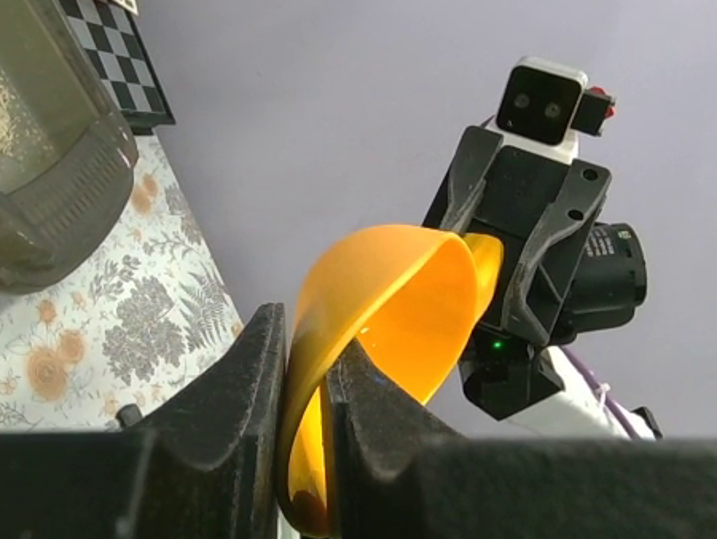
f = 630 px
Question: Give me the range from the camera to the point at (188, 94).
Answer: approximately 0.85 metres

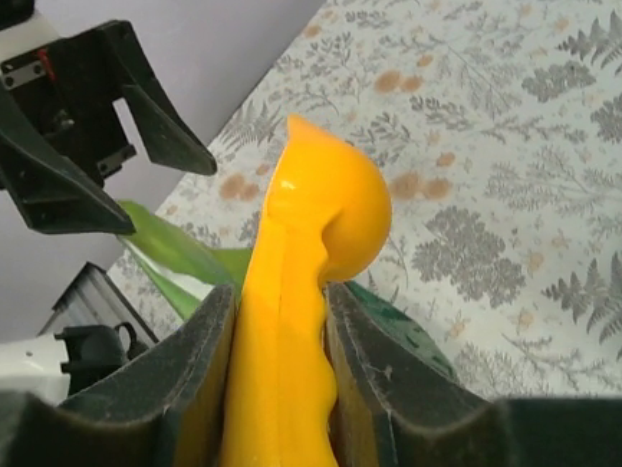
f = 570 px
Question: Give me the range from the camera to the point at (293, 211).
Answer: approximately 0.19 metres

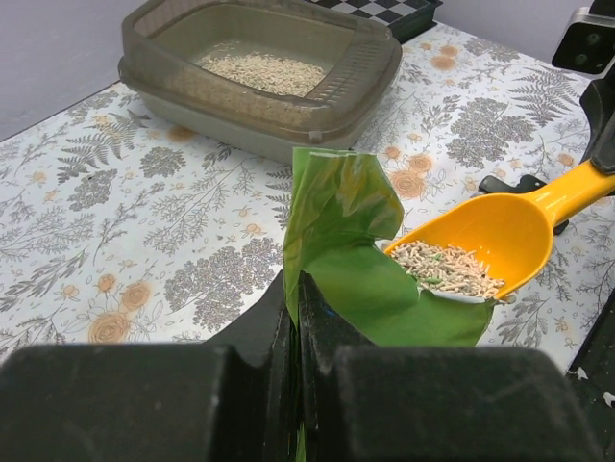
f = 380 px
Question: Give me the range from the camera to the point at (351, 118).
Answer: approximately 0.42 metres

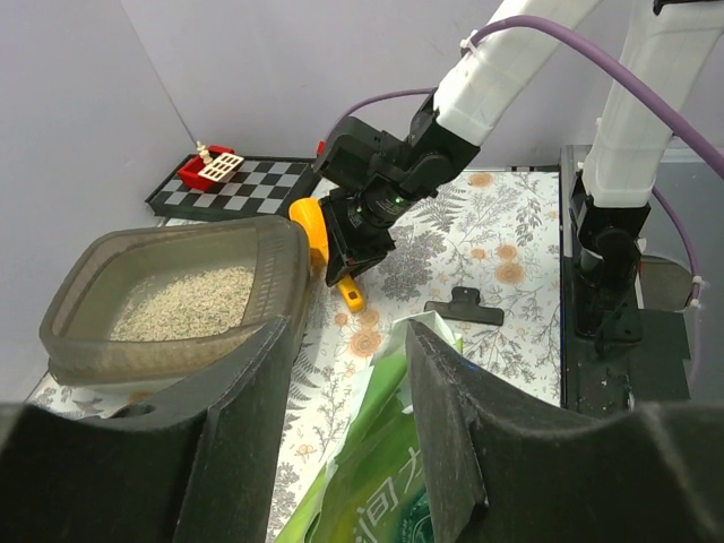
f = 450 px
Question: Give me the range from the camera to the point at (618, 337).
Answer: approximately 0.51 metres

